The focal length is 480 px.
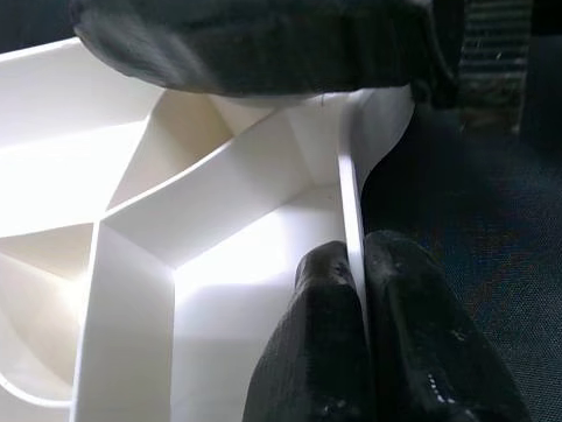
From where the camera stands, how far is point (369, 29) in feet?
0.20

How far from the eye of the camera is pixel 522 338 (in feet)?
0.38

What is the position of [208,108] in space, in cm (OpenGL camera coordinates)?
(-2.2, 3.1, -14.6)

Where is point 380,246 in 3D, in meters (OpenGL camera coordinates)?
(0.019, -0.007, -0.088)

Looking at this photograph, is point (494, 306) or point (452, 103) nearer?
point (452, 103)

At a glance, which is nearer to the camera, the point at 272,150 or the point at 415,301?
the point at 415,301

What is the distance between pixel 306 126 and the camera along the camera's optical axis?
0.12 m

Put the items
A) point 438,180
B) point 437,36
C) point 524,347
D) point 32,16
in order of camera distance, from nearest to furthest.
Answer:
point 437,36, point 524,347, point 438,180, point 32,16

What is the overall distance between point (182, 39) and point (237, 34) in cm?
1.0

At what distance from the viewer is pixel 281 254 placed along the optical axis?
5.90 inches

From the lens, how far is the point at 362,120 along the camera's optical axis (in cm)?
11.1

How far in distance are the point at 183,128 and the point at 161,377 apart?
72mm

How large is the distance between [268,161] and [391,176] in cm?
4.1

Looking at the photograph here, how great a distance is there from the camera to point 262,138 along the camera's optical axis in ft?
0.39

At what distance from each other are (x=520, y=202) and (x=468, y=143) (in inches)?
0.95

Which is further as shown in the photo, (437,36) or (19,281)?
(19,281)

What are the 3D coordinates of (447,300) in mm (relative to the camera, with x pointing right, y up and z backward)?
(24, -13, -67)

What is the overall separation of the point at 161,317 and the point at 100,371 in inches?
1.17

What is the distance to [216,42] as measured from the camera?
0.228 ft

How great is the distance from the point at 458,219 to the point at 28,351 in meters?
0.12

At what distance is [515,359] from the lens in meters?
0.11

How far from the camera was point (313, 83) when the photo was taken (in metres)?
0.07

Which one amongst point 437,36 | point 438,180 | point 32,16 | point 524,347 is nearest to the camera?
point 437,36
